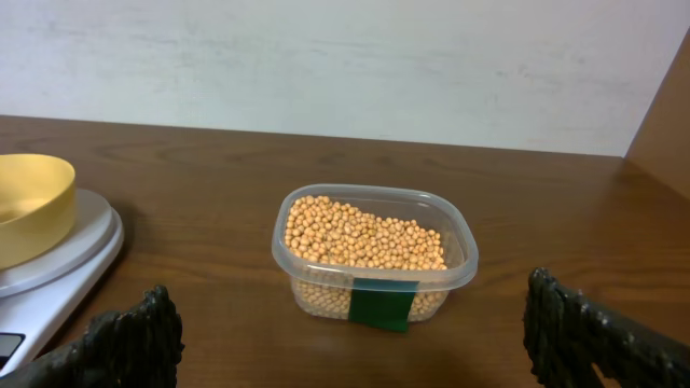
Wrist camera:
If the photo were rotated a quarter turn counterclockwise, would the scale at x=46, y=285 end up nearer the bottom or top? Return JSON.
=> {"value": "bottom"}
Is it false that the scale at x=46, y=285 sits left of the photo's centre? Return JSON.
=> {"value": "no"}
